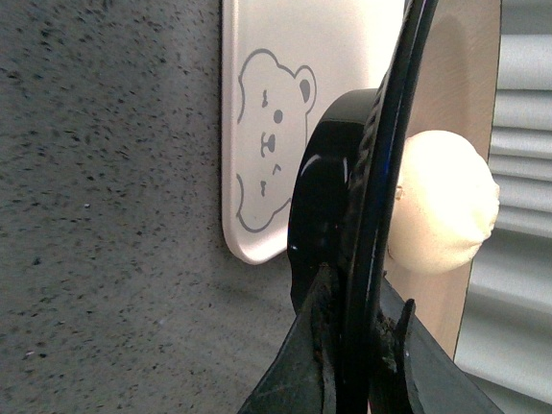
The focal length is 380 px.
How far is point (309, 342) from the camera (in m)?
0.071
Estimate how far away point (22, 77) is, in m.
0.120
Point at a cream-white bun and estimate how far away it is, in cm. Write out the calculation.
Position in the image: (446, 199)
Opposite edges: (434, 273), (458, 136)
Size in pixels = √((458 - 434)² + (273 - 136)²) = 139 px
Physical size ≈ 5.1 cm
Distance = focal length × physical size / size in pixels = 380 × 5.1 / 139 = 13.9 cm
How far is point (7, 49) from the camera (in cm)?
11.5
